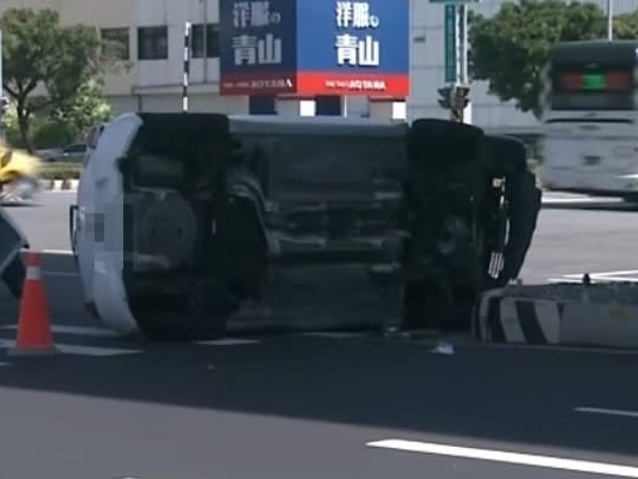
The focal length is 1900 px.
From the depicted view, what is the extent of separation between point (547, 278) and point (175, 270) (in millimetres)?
7783

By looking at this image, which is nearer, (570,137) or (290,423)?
(290,423)

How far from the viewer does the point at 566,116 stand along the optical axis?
128 feet

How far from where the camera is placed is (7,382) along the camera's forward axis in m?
13.1

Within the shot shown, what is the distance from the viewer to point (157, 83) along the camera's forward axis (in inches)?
3001

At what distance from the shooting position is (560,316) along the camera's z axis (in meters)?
15.1

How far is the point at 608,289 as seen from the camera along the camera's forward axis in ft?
52.8

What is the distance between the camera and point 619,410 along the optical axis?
11.7 meters

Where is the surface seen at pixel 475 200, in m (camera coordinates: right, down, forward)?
(1.38, -0.34, 16.71)

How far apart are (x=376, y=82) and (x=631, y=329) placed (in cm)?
3118

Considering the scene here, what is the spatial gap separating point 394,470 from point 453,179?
7.11 metres

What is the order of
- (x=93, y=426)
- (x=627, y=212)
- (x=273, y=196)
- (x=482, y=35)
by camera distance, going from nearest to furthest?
1. (x=93, y=426)
2. (x=273, y=196)
3. (x=627, y=212)
4. (x=482, y=35)

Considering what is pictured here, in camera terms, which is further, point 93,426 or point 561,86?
point 561,86

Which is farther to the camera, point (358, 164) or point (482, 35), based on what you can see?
point (482, 35)

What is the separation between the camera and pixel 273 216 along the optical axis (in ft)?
52.0

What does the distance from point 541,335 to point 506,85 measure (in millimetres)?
54499

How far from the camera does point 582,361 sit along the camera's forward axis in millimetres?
14270

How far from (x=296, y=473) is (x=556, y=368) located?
4.68m

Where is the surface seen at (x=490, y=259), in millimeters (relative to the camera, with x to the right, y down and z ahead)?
(1546, 178, 17202)

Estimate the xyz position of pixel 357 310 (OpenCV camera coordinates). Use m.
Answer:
(0.33, 0.61, 16.38)

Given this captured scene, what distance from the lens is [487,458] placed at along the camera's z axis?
1000cm

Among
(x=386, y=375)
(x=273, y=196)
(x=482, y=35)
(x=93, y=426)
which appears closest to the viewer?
(x=93, y=426)

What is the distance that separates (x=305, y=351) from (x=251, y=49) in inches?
1167
